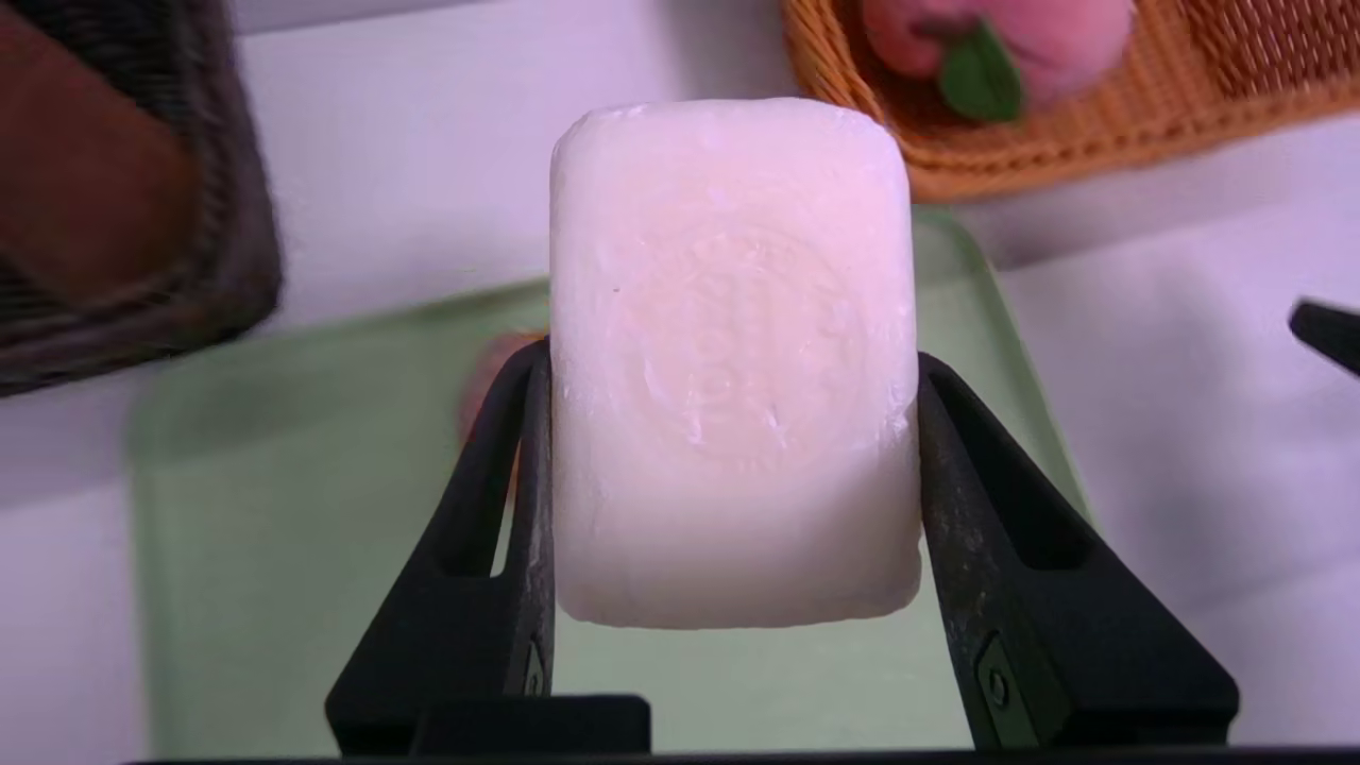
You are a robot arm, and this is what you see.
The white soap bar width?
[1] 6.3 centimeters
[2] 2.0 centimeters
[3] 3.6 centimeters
1

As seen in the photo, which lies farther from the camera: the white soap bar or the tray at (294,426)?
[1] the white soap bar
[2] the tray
2

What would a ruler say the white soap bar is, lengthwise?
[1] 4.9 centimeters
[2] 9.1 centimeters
2

